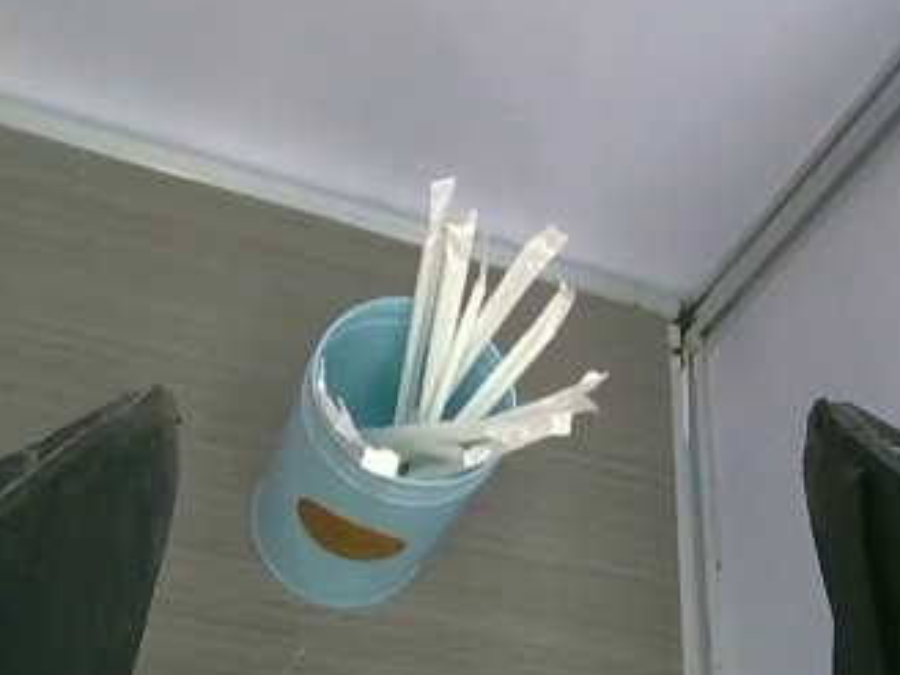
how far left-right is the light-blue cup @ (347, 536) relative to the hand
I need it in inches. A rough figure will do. 3 inches to the left or so.
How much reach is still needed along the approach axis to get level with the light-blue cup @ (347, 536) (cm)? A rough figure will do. 17 centimeters ahead.
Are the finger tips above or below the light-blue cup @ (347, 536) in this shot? The finger tips appear above the light-blue cup @ (347, 536) in the shot.
